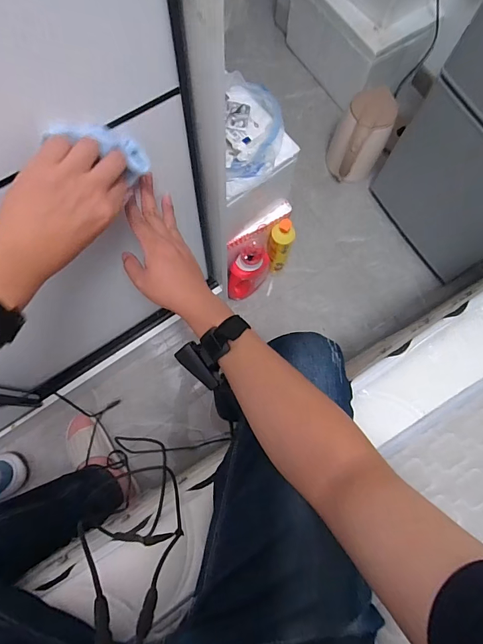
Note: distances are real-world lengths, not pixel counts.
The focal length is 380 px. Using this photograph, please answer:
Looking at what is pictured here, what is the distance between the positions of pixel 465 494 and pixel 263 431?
1.208 feet

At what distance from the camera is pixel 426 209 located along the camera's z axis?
3.483ft

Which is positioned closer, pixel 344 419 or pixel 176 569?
pixel 344 419

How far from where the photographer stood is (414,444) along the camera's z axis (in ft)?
1.915

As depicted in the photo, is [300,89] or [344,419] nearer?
[344,419]

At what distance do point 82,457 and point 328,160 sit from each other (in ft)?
3.795

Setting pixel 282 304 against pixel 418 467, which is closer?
pixel 418 467

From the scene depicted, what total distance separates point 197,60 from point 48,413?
0.946m

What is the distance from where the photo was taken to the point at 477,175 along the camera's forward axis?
2.903 feet

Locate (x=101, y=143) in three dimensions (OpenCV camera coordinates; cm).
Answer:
(-14.4, -18.3, 38.5)

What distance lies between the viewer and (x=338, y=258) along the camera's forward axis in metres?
1.223

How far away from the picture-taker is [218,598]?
0.441 m

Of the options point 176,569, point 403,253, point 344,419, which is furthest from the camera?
point 403,253

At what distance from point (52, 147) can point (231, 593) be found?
51.7 cm

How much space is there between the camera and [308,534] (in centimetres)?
43.4

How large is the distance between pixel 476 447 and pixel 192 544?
451 millimetres

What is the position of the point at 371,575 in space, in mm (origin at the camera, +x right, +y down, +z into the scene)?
(106, 205, 304)

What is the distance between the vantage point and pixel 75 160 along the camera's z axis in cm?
36.0

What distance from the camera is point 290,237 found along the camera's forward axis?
935mm

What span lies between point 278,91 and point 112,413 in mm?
1268

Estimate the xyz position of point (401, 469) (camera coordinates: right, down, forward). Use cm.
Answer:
(24.4, 22.6, 57.5)

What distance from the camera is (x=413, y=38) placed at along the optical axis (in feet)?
3.779

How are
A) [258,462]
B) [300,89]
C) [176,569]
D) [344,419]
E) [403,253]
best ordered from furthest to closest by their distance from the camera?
[300,89]
[403,253]
[176,569]
[258,462]
[344,419]
